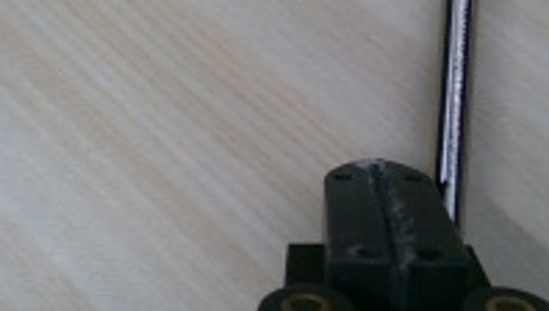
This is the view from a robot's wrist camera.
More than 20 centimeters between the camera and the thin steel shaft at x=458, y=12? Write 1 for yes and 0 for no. 0
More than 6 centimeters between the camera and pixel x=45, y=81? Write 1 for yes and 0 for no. 1
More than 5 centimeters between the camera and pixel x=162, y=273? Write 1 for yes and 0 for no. 1
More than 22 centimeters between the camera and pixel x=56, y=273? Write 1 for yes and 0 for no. 0
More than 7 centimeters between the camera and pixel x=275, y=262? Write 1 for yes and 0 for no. 1
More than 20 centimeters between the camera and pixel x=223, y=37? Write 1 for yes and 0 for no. 0
